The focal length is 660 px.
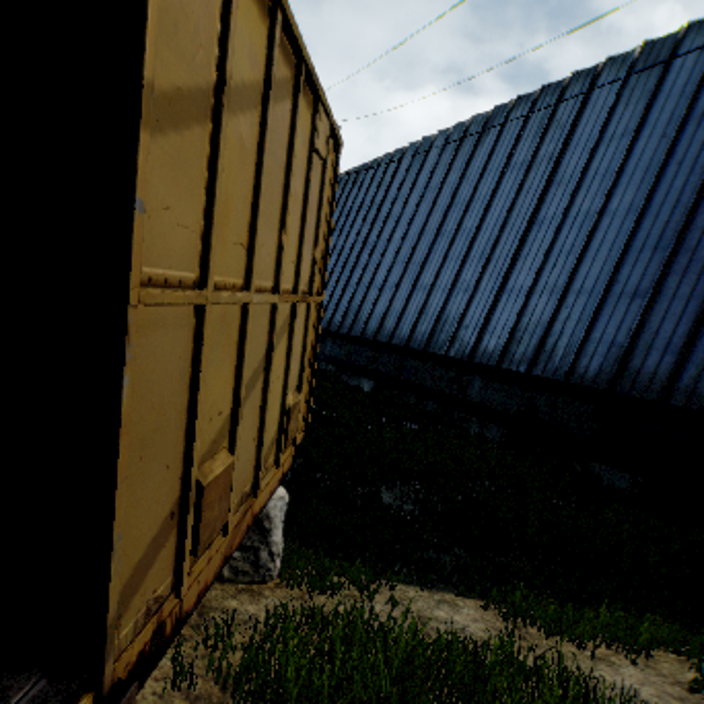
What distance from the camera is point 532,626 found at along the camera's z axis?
6.18m

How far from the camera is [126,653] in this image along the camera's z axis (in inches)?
100

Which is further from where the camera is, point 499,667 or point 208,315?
point 499,667

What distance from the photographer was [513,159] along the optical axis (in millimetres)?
23153

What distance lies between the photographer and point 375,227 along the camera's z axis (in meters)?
32.2

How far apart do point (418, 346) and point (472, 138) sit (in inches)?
353

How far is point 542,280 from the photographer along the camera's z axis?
742 inches

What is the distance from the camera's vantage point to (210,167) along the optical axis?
2.95m

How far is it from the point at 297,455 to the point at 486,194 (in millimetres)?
18461

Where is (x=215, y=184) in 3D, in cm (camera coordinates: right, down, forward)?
(-62, -74, 296)

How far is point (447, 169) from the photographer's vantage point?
89.7 ft

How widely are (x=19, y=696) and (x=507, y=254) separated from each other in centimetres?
2021

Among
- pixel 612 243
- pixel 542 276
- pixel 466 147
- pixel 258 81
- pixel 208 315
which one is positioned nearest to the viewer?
pixel 208 315

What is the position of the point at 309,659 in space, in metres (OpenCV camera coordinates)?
(-0.30, 2.11, 4.36)

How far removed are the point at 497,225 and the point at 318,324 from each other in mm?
16284

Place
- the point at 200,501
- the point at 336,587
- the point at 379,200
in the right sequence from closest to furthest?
the point at 200,501, the point at 336,587, the point at 379,200

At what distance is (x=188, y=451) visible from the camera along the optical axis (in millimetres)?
3061

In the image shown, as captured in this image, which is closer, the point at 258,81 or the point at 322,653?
the point at 258,81

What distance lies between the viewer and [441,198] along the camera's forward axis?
2695 centimetres

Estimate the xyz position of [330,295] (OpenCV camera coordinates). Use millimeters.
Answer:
(-1215, -2782, 33666)

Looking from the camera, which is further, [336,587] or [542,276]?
[542,276]

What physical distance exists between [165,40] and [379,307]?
25.6 metres

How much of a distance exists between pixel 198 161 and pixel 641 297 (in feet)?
47.3
